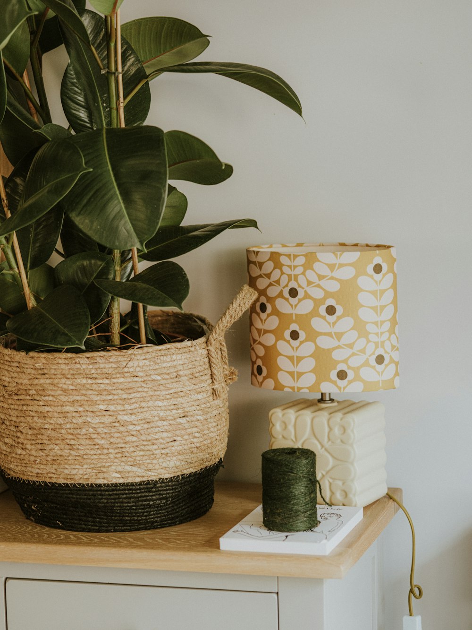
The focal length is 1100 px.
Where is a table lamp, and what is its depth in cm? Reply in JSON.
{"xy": [328, 356], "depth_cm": 152.1}
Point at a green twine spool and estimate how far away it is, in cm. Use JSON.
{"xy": [289, 489], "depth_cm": 139.5}
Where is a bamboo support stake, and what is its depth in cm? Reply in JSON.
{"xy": [120, 119], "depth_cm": 142.0}
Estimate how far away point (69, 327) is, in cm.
135.4
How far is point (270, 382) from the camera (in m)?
1.57
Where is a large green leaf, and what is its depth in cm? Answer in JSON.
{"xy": [246, 77], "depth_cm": 151.3}
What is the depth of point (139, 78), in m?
1.50
